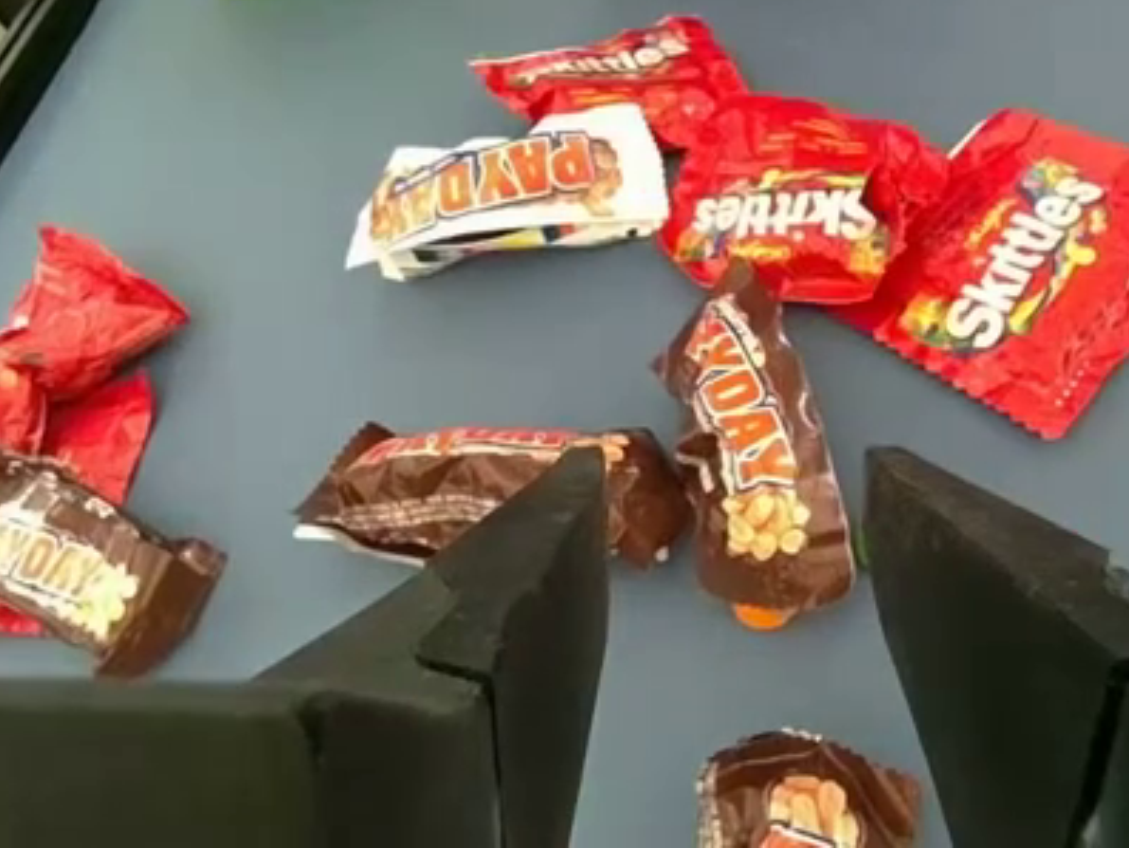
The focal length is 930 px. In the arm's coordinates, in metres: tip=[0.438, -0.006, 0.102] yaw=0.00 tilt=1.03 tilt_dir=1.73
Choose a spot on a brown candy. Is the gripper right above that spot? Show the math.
Brown candy: pixel (794, 792)
Spot straight below the gripper: (834, 738)
Gap right in the picture: about -0.007 m
Gap up in the picture: about -0.014 m
Picture right, in the arm's axes = (cos(yaw), sin(yaw)) = (cos(0.00), sin(0.00)) = (1.000, 0.000)
Picture up, in the arm's axes = (-sin(yaw), cos(yaw)) = (0.000, 1.000)
Move = gap right * picture right + gap up * picture up = -0.007 * (1.000, 0.000) + (-0.014) * (0.000, 1.000) = (-0.007, -0.014) m
Goal = tip + move = (0.438, -0.006) + (-0.007, -0.014) = (0.431, -0.020) m
Length of the move = sqrt((-0.007)^2 + (-0.014)^2) = 0.016 m
Lined up (within 0.02 m)? 0.016 < 0.02, so yes
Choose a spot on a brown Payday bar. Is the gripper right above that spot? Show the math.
Brown Payday bar: pixel (112, 581)
Spot straight below the gripper: (834, 738)
Gap right in the picture: about -0.179 m
Gap up in the picture: about 0.046 m
Picture right, in the arm's axes = (cos(yaw), sin(yaw)) = (cos(0.00), sin(0.00)) = (1.000, 0.000)
Picture up, in the arm's axes = (-sin(yaw), cos(yaw)) = (0.000, 1.000)
Move = gap right * picture right + gap up * picture up = -0.179 * (1.000, 0.000) + 0.046 * (0.000, 1.000) = (-0.179, 0.046) m
Goal = tip + move = (0.438, -0.006) + (-0.179, 0.046) = (0.259, 0.040) m
Length of the move = sqrt((-0.179)^2 + 0.046^2) = 0.185 m
Lined up (within 0.02 m)? 0.185 >= 0.02, so no
